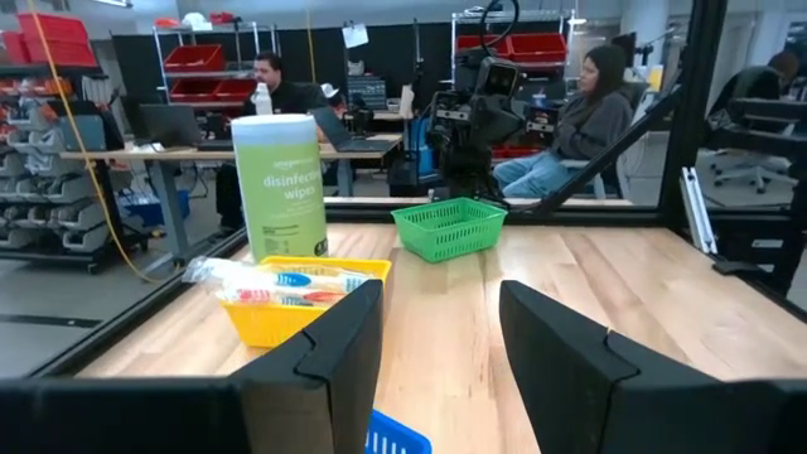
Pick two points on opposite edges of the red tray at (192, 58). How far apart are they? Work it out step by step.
True span ≈ 58.9 cm
Endpoints: (168, 58), (223, 58)
Span in the image = 223 - 168 = 55 px
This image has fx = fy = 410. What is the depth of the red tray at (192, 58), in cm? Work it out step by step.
Distance from the camera = focal length × true span / span in the image = 410 × 58.9 / 55 = 439.1 cm
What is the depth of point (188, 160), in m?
2.099
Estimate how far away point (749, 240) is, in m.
0.691
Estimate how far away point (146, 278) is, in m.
2.528
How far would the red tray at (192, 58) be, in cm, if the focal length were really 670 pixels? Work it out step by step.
Distance from the camera = focal length × true span / span in the image = 670 × 58.9 / 55 = 717.5 cm
